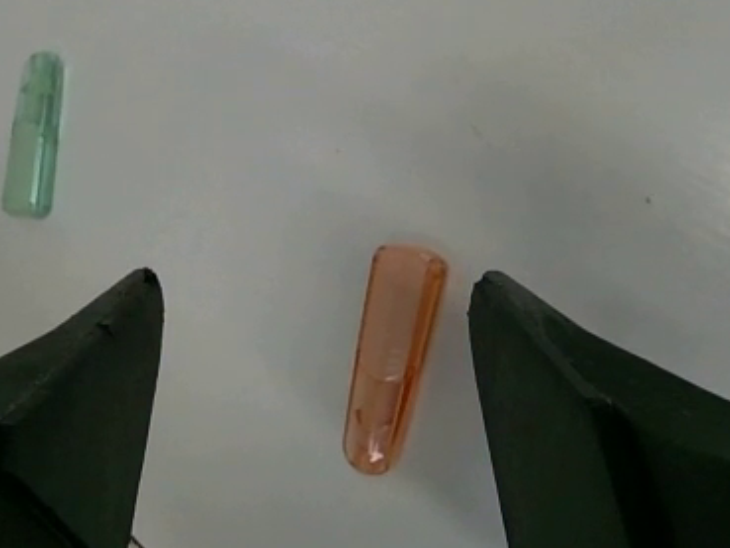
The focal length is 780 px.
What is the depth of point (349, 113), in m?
0.312
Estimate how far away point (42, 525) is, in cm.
8.4
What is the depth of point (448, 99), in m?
0.291
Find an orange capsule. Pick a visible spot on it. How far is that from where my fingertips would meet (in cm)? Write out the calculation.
Where the fingertips would meet: pixel (316, 287), depth ≈ 14.9 cm
Orange capsule: pixel (406, 274), depth ≈ 28.2 cm
Ahead = object depth − fingertip depth = 28.2 − 14.9 = 13.3 cm
Right of the fingertips ≈ 3.0 cm
Down from the fingertips ≈ 1.5 cm
Straight-line distance = √(ahead² + right² + down²) = √(13.3² + 3.0² + 1.5²) = 13.7 cm
